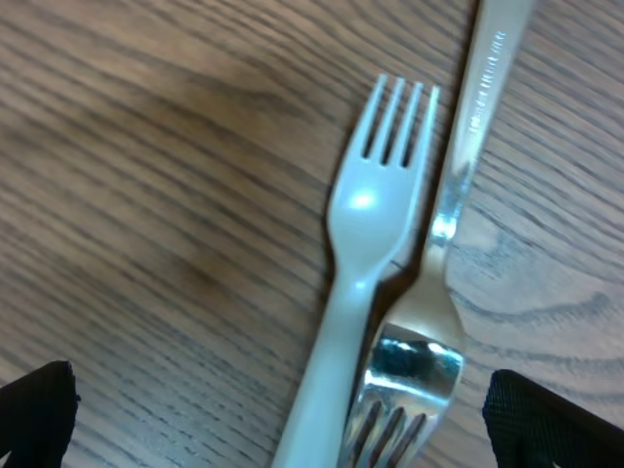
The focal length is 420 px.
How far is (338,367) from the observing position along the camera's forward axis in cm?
13.6

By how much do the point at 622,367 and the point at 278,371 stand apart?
0.357 ft

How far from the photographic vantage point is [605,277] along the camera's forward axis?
0.14 meters

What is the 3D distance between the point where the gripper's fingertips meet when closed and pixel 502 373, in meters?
0.05

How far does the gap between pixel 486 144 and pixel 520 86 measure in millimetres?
21

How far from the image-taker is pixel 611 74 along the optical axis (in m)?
0.14

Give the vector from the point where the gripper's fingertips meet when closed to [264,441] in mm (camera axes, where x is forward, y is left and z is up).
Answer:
(42, 8, -34)

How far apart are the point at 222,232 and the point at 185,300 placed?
0.084ft

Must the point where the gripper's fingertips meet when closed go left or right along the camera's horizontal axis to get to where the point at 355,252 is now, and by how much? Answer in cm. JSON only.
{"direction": "right", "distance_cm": 2.1}

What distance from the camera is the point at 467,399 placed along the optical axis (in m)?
0.14

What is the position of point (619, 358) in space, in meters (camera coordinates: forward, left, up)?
(0.139, -0.097, -0.039)

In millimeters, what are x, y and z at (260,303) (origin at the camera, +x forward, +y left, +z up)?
(136, 17, -22)

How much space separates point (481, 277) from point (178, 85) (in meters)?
0.12

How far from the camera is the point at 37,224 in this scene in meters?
0.13

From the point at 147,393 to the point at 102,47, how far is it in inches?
4.50

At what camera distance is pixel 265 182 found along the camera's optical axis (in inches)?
5.31

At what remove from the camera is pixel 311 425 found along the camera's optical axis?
0.14 m

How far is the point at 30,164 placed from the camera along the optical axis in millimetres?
133

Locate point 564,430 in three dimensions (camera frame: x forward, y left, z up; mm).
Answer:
(72, -42, -33)

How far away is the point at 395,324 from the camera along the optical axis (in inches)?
5.13

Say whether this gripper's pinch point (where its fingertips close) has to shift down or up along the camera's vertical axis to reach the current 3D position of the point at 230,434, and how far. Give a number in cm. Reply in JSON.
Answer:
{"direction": "down", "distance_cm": 3.2}

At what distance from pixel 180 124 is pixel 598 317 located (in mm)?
147
